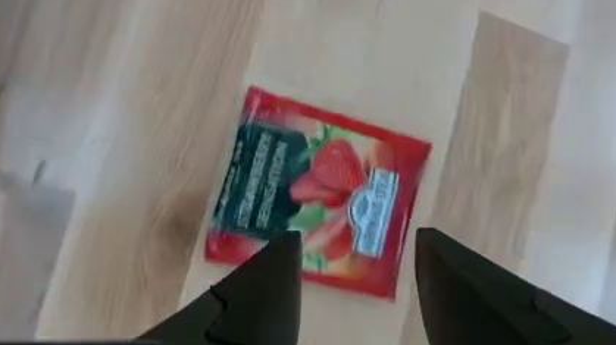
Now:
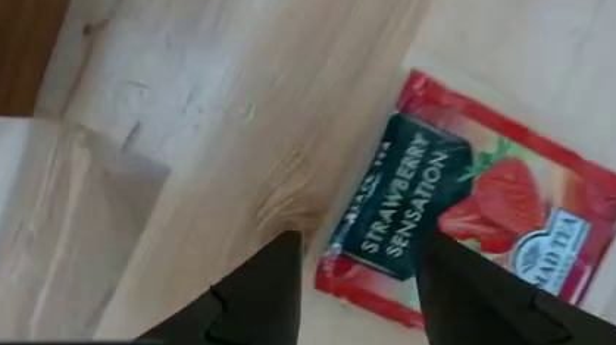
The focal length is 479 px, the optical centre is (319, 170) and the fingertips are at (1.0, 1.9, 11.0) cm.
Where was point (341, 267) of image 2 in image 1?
[223, 241]
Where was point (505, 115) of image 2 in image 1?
[324, 109]
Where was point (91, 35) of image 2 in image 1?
out of view
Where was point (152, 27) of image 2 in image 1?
[41, 85]
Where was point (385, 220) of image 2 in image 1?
[251, 199]
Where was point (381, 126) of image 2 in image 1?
[234, 132]
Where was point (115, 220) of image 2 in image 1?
[35, 238]
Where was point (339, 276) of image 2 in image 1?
[222, 248]
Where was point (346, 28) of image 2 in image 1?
[195, 65]
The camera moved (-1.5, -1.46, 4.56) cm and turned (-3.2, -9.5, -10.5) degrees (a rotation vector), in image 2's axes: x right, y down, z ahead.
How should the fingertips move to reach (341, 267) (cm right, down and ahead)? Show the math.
Match in image 1: (223, 241)
Lens distortion: small
Corrected for the turn = (223, 241) rotated by (3.2, 9.5, 10.5) degrees = (295, 202)
Parallax in y = 202 - 267 = -65 px
Pixels from centre = 202 - 170 = 32 px
Depth = (focal length · move down - pixels from centre · move ahead) / parallax = (479 · (-1.46) - 32 · 4.56) / (-65) = (-699.34 - 145.92) / (-65) = -845.26 / (-65) = 13.0 cm
Right of the camera = (x - centre x) · depth / focal length = (341 - 319) · 13.0 / 479 = 0.6 cm
Down from the camera = (y - centre y) · depth / focal length = (267 - 170) · 13.0 / 479 = 2.6 cm
From the fingertips = (right, down, depth) - fingertips = (0.6, 2.6, 13.0) - (1.0, 1.9, 11.0) = (-0.4, 0.7, 2.0) cm
Between the fingers? no
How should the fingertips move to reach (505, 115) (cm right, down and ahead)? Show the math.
Match in image 1: (324, 109)
Lens distortion: small
Corrected for the turn = (324, 109) rotated by (3.2, 9.5, 10.5) degrees = (418, 90)
Parallax in x = 418 - 505 = -87 px
Pixels from centre = 418 - 319 = 99 px
Depth = (focal length · move right - pixels from centre · move ahead) / parallax = (479 · (-1.5) - 99 · 4.56) / (-87) = (-718.5 - 451.44) / (-87) = -1169.94 / (-87) = 13.4 cm
Right of the camera = (x - centre x) · depth / focal length = (505 - 319) · 13.4 / 479 = 5.2 cm
Down from the camera = (y - centre y) · depth / focal length = (115 - 170) · 13.4 / 479 = -1.5 cm
From the fingertips = (right, down, depth) - fingertips = (5.2, -1.5, 13.4) - (1.0, 1.9, 11.0) = (4.2, -3.4, 2.4) cm
Between the fingers? no
